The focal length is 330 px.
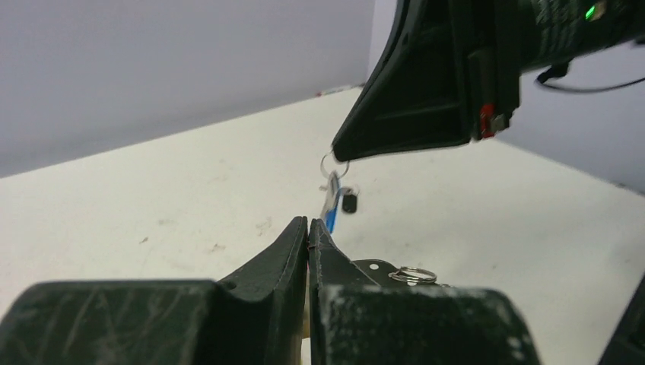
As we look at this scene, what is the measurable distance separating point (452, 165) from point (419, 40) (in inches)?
18.39

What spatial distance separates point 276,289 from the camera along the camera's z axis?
70mm

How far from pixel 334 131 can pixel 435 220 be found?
1.027ft

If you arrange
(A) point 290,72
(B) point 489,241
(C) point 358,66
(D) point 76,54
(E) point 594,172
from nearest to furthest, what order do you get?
(B) point 489,241 < (D) point 76,54 < (E) point 594,172 < (A) point 290,72 < (C) point 358,66

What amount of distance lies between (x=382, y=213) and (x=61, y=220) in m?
0.44

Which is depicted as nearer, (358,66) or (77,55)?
(77,55)

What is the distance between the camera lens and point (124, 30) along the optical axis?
55.9cm

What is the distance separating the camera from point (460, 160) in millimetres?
605

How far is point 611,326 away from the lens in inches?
13.08

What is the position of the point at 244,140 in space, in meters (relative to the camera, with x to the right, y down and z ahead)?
(-0.150, -0.091, 0.649)

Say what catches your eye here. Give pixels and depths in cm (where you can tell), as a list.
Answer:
- black tag (351, 203): 48.4 cm
- small split ring (413, 274)
- blue key (329, 207)

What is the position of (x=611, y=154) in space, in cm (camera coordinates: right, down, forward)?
(52.9, -5.8, 59.1)

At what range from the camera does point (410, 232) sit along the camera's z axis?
44.2cm

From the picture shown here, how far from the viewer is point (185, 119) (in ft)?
2.30

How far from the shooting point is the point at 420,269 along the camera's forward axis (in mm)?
387

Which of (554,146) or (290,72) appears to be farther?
(290,72)

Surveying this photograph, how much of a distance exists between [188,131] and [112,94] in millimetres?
145

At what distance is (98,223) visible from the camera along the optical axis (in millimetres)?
440
